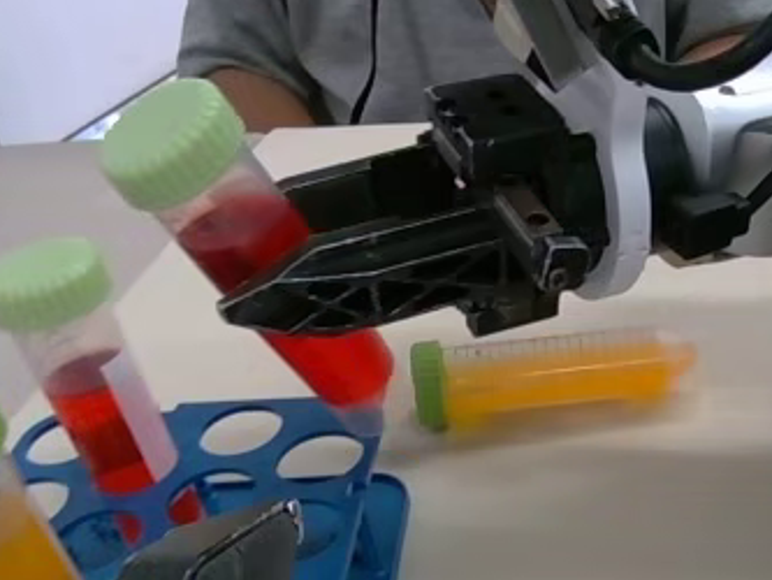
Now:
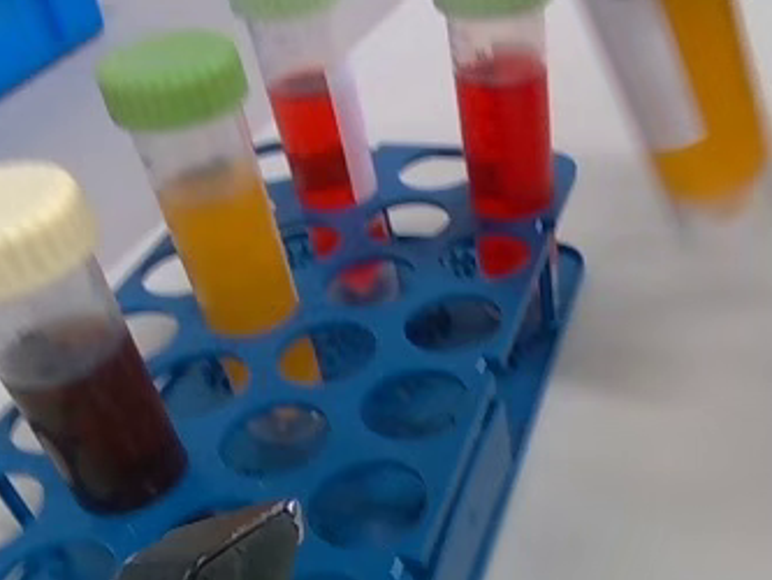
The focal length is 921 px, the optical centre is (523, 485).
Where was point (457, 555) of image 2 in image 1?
out of view
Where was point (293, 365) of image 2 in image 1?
out of view
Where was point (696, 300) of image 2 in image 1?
[520, 521]
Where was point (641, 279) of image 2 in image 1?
[463, 503]
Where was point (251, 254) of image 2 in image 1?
out of view
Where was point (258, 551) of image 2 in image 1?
on the gripper
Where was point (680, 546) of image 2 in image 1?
out of view
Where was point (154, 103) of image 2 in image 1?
out of view
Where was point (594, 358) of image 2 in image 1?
out of view
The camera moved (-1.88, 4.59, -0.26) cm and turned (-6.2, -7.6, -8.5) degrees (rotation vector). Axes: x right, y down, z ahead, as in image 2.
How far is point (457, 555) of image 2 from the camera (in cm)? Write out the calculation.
Same point in image 1: out of view, so can't triangulate
Estimated depth ≈ 21.9 cm
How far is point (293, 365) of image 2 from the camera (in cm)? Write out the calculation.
Same point in image 1: out of view, so can't triangulate
Estimated depth ≈ 25.5 cm
